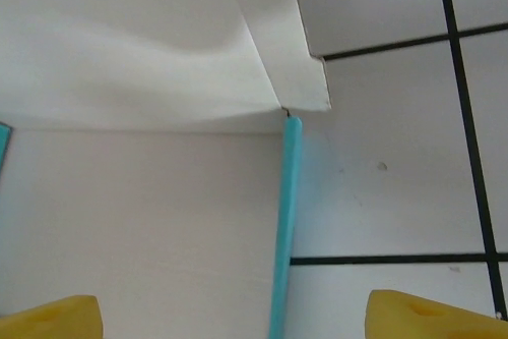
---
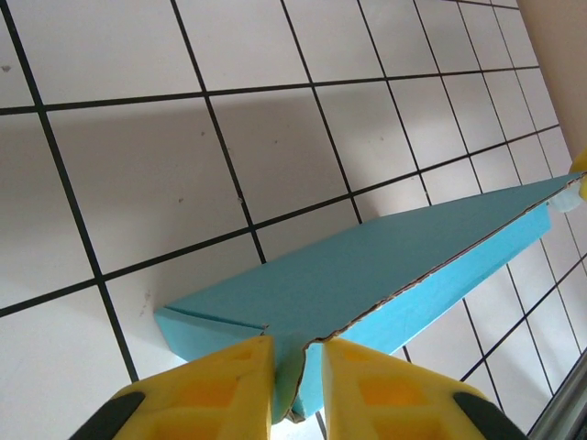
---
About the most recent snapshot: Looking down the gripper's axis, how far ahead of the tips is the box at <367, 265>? 5.3 cm
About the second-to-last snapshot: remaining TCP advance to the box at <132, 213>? 12.0 cm
